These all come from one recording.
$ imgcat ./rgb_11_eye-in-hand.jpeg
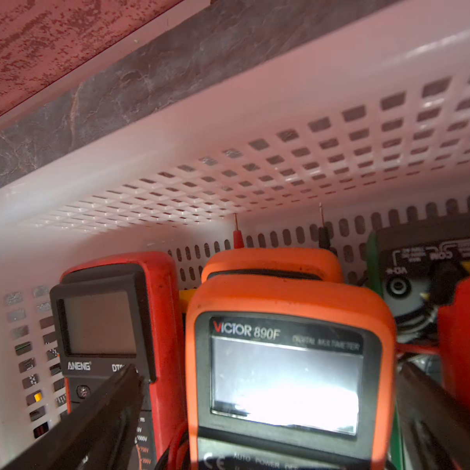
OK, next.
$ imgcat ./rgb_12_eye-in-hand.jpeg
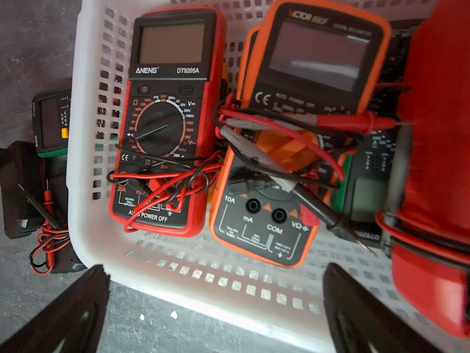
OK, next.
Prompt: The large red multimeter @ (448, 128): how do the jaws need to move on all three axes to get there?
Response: right 0.124 metres, up 0.045 metres and forward 0.048 metres

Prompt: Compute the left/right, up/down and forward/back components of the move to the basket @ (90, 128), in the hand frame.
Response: left 0.107 metres, up 0.018 metres and forward 0.119 metres

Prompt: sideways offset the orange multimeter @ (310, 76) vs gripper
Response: right 0.064 metres

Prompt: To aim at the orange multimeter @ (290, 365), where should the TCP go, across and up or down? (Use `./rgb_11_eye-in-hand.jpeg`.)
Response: right 0.009 metres and up 0.009 metres

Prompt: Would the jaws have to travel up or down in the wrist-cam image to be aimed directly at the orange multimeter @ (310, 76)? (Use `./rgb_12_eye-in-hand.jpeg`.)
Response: up

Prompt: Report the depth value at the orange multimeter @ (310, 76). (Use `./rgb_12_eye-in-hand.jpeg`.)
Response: 0.146 metres

